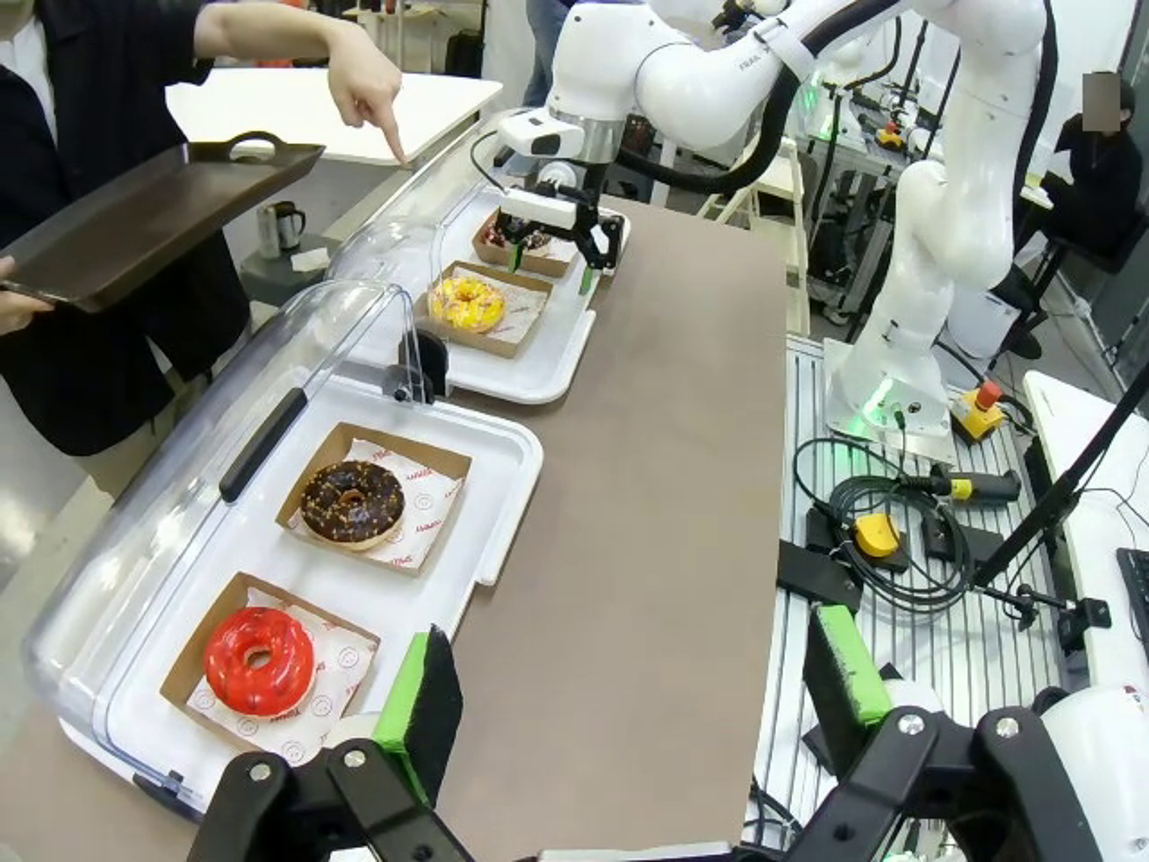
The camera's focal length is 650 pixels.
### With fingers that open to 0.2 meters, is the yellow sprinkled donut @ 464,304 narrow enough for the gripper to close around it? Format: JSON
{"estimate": true}

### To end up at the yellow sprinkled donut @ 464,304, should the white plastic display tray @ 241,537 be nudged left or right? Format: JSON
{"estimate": "right"}

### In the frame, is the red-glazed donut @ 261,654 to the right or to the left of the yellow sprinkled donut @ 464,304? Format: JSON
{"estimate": "left"}

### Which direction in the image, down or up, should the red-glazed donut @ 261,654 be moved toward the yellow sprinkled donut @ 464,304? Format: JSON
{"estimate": "up"}

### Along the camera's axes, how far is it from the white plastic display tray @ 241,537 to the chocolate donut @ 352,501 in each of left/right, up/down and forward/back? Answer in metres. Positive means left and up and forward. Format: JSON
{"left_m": -0.107, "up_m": 0.034, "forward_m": 0.017}

